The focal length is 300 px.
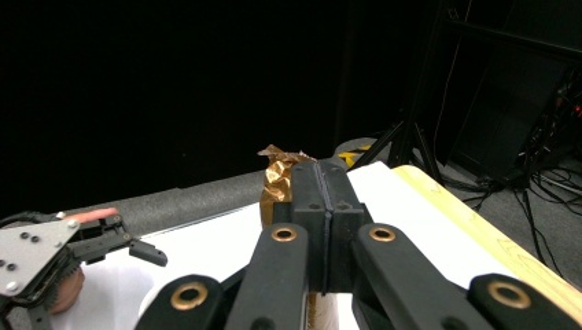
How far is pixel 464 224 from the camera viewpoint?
44.1cm

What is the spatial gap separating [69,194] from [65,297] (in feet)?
2.973

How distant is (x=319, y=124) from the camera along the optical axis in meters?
1.288

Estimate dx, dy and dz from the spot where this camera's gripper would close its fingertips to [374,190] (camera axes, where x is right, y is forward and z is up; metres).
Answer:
(0.124, 0.364, -0.034)

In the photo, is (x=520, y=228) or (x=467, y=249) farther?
(x=520, y=228)

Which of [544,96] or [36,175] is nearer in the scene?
[36,175]

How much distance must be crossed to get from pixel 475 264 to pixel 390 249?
0.382 meters

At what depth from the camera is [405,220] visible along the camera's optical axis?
1.396 ft

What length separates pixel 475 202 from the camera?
1373 mm

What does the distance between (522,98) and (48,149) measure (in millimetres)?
1735

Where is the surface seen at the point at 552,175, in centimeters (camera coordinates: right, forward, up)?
(134.7, 152.3, -5.4)

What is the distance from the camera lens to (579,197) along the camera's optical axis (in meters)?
1.398

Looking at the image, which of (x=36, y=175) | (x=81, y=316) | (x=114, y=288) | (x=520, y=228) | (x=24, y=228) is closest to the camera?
(x=24, y=228)

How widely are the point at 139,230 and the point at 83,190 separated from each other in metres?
0.244

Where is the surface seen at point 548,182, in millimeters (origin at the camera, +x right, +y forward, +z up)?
(1287, 1477, -87)

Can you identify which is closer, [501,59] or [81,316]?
[81,316]

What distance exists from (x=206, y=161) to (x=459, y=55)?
108.5 cm

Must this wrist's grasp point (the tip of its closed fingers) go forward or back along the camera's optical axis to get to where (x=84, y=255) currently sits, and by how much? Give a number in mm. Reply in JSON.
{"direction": "forward", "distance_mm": 163}

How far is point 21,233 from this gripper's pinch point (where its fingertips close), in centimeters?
24.6

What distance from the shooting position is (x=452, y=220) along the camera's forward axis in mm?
447

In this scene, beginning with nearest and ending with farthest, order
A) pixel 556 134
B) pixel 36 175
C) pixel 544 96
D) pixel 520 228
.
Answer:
1. pixel 36 175
2. pixel 544 96
3. pixel 520 228
4. pixel 556 134

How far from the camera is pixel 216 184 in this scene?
4.449 feet

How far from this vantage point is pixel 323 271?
8.3 centimetres

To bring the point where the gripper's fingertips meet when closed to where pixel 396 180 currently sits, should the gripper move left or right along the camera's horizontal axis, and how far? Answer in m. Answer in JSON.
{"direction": "right", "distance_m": 0.165}

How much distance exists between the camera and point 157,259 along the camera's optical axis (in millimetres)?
306

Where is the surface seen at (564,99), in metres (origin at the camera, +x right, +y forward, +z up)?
(1.232, 1.331, 0.292)

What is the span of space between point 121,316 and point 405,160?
4.560 ft
